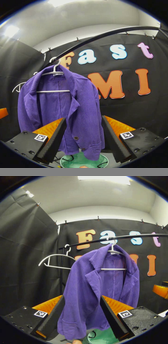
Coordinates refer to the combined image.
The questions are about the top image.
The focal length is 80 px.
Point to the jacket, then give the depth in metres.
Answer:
[62, 109], 0.339 metres

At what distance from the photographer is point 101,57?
84.6 centimetres

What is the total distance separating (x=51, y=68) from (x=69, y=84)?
5.64 inches

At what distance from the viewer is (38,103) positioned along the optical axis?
31.9cm

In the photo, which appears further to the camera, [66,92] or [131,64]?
[131,64]

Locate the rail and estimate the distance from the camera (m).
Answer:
(109,33), 0.191 m

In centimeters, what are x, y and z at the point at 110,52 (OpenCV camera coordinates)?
(33.4, -45.1, 82.0)

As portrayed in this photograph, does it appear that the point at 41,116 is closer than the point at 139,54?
Yes

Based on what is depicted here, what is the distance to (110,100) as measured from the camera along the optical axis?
0.718m

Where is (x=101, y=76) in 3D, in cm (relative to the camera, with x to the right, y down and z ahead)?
(19.1, -9.0, 78.8)

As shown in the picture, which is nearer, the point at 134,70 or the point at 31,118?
the point at 31,118

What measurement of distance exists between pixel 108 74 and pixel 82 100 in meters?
0.560

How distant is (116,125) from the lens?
0.314 feet

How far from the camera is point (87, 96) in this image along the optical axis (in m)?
0.329

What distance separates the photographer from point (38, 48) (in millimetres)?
1967

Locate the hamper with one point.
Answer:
(83,161)

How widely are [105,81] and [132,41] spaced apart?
0.808 m

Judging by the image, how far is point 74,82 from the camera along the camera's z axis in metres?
0.315

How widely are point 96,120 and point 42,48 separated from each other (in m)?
2.606

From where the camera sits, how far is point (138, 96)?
611 mm
